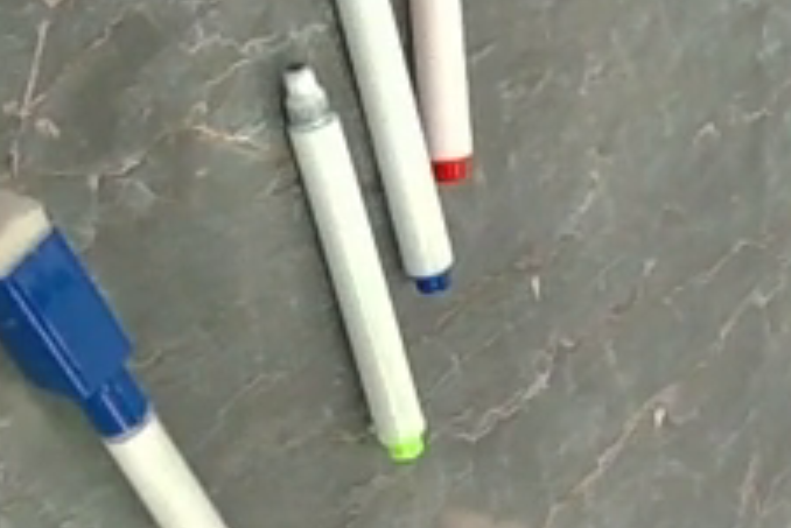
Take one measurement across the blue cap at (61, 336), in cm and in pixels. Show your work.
Physical size ≈ 1.5 cm
Edge pixels: (18, 366), (105, 308)
Size in the image = √((105 − 18)² + (366 − 308)²) = 105 px
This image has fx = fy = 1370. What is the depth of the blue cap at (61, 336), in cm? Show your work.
Distance from the camera = focal length × physical size / size in the image = 1370 × 1.5 / 105 = 19.6 cm
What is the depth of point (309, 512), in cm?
26.3
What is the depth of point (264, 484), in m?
0.250
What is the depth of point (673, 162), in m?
0.356
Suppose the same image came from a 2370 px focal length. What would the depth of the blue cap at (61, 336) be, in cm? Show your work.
Distance from the camera = focal length × physical size / size in the image = 2370 × 1.5 / 105 = 33.9 cm
